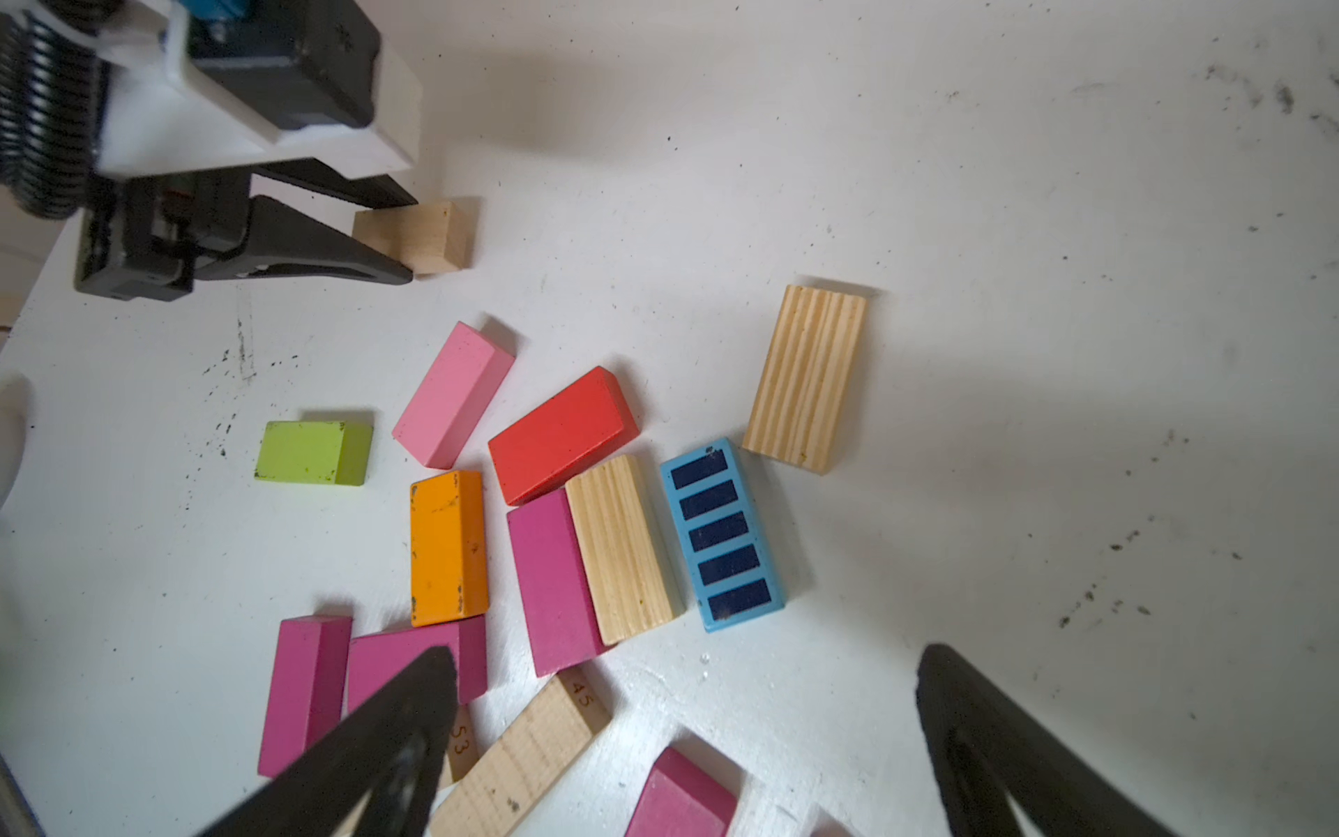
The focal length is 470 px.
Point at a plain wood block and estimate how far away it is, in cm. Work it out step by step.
Pixel: (811, 356)
Edge pixels: (784, 461), (830, 291)
Apparent size = √((830 - 784)² + (461 - 291)²) = 176 px
Actual size ≈ 6.1 cm
Depth = focal length × actual size / apparent size = 470 × 6.1 / 176 = 16.3 cm
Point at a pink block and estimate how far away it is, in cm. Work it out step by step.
Pixel: (467, 373)
Edge pixels: (416, 459), (487, 339)
Apparent size = √((487 - 416)² + (459 - 339)²) = 139 px
Actual size ≈ 6.1 cm
Depth = focal length × actual size / apparent size = 470 × 6.1 / 139 = 20.6 cm
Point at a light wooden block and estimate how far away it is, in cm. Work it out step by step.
Pixel: (523, 765)
Edge pixels: (494, 744), (547, 791)
Apparent size = √((547 - 494)² + (791 - 744)²) = 71 px
Actual size ≈ 2.6 cm
Depth = focal length × actual size / apparent size = 470 × 2.6 / 71 = 17.2 cm
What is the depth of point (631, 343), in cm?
20.9
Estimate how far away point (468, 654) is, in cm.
19.3
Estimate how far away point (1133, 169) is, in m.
0.16
